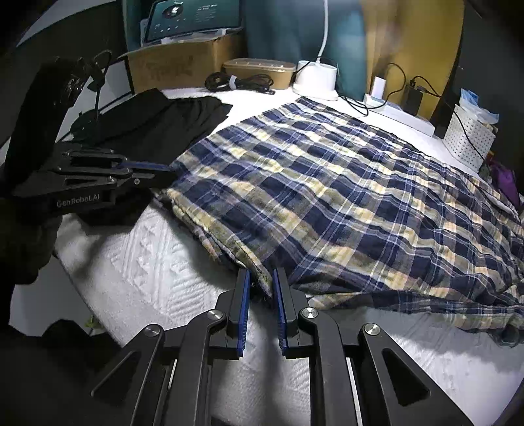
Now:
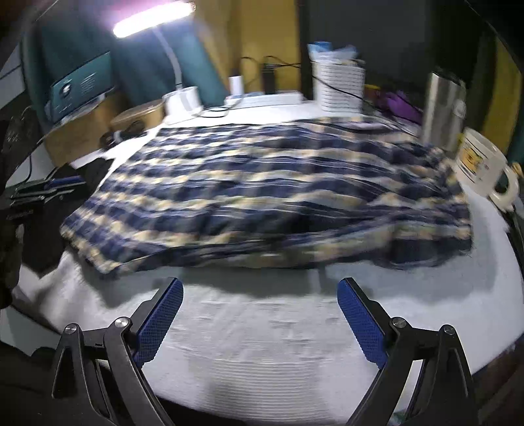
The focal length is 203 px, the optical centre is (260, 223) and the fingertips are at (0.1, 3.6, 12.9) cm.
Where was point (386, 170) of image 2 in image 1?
[510, 259]
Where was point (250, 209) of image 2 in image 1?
[456, 267]
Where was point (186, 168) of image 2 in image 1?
[370, 170]
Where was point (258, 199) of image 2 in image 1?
[459, 258]
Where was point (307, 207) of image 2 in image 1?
[489, 284]
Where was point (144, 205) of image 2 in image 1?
[331, 202]
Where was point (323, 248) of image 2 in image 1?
[485, 320]
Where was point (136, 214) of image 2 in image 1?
[323, 213]
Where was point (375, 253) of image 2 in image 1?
[498, 330]
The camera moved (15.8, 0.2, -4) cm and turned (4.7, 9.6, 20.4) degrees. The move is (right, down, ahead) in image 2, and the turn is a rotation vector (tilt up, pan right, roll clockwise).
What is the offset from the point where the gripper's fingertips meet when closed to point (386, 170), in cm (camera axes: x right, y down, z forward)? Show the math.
Same point in image 1: (510, 259)
Lens distortion: too large to triangulate
Estimated depth ≈ 18.1 cm
Right of the camera ≈ 13.4 cm
Down from the camera ≈ -5.7 cm
Offset = (right, down, depth) − fingertips = (13.4, -5.7, 18.1) − (0.1, 3.6, 12.9) = (13.3, -9.3, 5.2) cm
If I closed now, would that point be between the fingertips? no
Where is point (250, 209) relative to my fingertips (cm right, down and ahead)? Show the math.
Same point in image 1: (456, 267)
Lens distortion: too large to triangulate
Estimated depth ≈ 16.7 cm
Right of the camera = (x − centre x) × depth / focal length = (250 − 260) × 16.7 / 203 = -0.8 cm
Down from the camera = (y − centre y) × depth / focal length = (209 − 223) × 16.7 / 203 = -1.2 cm
Offset = (right, down, depth) − fingertips = (-0.8, -1.2, 16.7) − (0.1, 3.6, 12.9) = (-0.9, -4.8, 3.8) cm
If I closed now, would that point be between the fingertips? no
